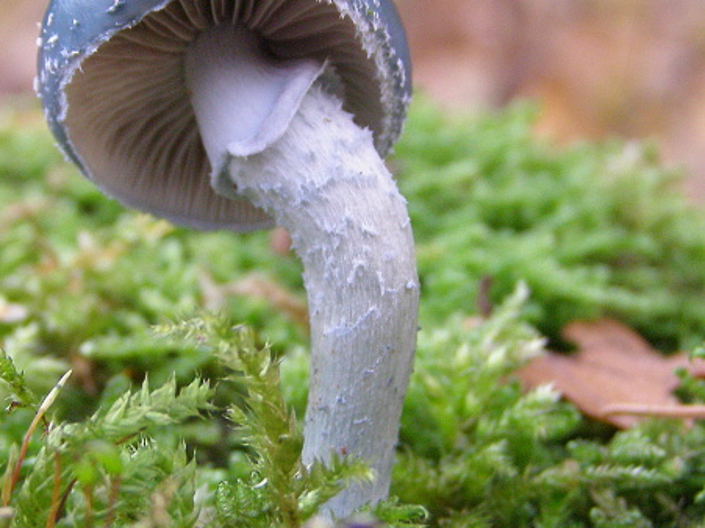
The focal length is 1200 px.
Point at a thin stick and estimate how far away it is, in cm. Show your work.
Position in the image: (30, 435)
Opposite edges: (3, 506), (69, 369)
Apparent span = √((69 − 3)² + (506 − 369)²) = 152 px
Actual span ≈ 1.1 cm
Depth = focal length × actual span / apparent span = 1200 × 1.1 / 152 = 8.7 cm
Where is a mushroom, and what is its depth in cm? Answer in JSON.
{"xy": [257, 119], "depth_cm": 9.8}
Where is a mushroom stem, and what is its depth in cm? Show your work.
Position in the image: (333, 260)
Opposite edges: (254, 44), (385, 494)
Apparent span = √((385 − 254)² + (494 − 44)²) = 469 px
Actual span ≈ 3.8 cm
Depth = focal length × actual span / apparent span = 1200 × 3.8 / 469 = 9.7 cm
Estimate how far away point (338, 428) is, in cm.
9.8
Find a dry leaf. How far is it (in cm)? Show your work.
Position in the image: (613, 374)
Opposite edges: (532, 360), (704, 406)
Apparent span = √((704 − 532)² + (406 − 360)²) = 178 px
Actual span ≈ 1.8 cm
Depth = focal length × actual span / apparent span = 1200 × 1.8 / 178 = 12.1 cm
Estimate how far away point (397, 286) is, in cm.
9.6
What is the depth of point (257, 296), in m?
0.137
